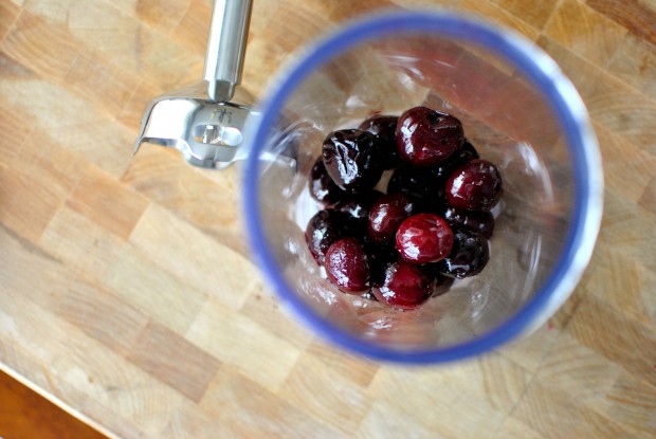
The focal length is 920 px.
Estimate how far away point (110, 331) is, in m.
0.36
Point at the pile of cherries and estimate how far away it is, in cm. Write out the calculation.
Position in the image: (408, 211)
Edges: (349, 293), (457, 120)
Apparent size = √((457 - 349)² + (293 - 120)²) = 204 px
True size ≈ 6.3 cm
Depth = focal length × true size / apparent size = 920 × 6.3 / 204 = 28.4 cm
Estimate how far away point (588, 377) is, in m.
0.35
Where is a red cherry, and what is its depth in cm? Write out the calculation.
Position in the image: (427, 136)
Edges: (397, 136), (463, 136)
Apparent size = 463 - 397 = 66 px
True size ≈ 2.1 cm
Depth = focal length × true size / apparent size = 920 × 2.1 / 66 = 29.3 cm
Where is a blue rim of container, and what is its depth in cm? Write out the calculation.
Position in the image: (564, 116)
Edges: (256, 116), (599, 221)
Apparent size = √((599 - 256)² + (221 - 116)²) = 359 px
True size ≈ 9.6 cm
Depth = focal length × true size / apparent size = 920 × 9.6 / 359 = 24.6 cm
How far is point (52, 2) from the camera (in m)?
0.36
